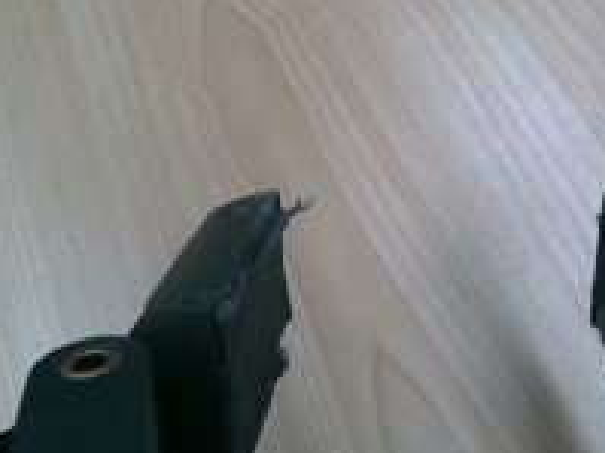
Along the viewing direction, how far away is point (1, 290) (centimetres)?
Maybe 19.4 centimetres.
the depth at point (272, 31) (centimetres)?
Point (272, 31) sits about 20.3 centimetres away.
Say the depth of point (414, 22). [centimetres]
I'd estimate 18.9 centimetres.
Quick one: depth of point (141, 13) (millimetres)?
221 millimetres from the camera.
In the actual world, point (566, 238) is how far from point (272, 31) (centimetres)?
About 10.8 centimetres, straight-line.
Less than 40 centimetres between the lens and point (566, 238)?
Yes.
